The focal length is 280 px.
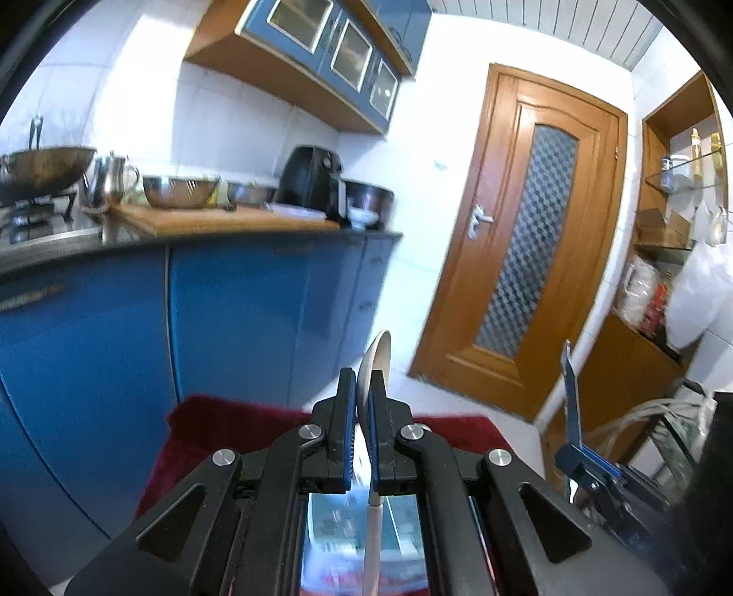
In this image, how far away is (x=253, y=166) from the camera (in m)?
1.06

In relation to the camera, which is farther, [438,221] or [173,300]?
[438,221]

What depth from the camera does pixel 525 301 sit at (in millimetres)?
1331

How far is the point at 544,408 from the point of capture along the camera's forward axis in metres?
1.36

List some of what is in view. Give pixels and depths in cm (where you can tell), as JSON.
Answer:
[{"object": "box", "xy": [334, 527]}, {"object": "cream spoon", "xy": [378, 353]}, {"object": "wooden door", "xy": [527, 256], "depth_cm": 127.8}]

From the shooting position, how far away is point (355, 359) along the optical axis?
1.64 meters

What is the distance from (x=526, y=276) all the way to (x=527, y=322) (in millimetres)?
255

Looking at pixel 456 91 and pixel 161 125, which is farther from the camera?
pixel 456 91

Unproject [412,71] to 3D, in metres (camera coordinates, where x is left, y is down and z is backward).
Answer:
(-0.267, -1.338, -1.182)

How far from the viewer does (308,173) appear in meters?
1.00

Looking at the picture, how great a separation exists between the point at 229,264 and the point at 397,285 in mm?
1146

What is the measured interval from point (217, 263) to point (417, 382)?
139.5cm

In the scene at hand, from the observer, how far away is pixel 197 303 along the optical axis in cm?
49.9

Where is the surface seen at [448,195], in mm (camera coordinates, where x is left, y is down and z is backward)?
(-437, -584, -1370)

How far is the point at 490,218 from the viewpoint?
1299 millimetres

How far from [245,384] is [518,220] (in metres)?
1.41

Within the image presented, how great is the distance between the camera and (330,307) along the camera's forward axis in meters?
1.09
